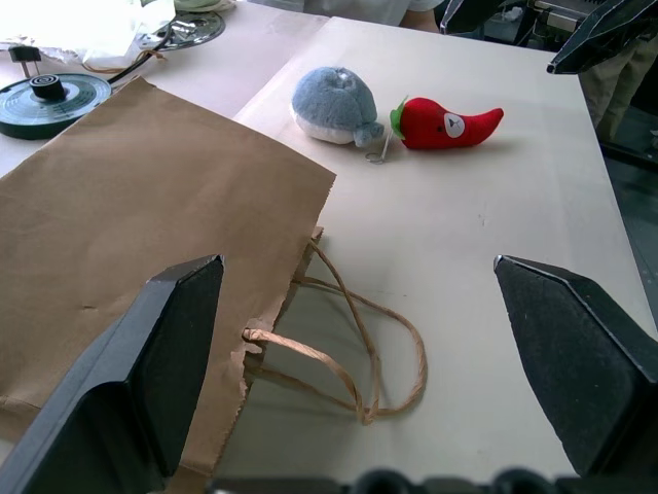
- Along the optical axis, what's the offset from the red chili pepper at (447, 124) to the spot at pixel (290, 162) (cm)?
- I'd say -12 cm.
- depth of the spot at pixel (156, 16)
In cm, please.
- That's 52 cm.
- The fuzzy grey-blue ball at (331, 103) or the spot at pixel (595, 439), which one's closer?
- Should be the spot at pixel (595, 439).
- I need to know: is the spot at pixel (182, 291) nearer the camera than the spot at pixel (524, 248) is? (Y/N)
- Y
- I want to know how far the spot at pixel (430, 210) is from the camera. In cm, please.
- Roughly 34 cm from the viewpoint.
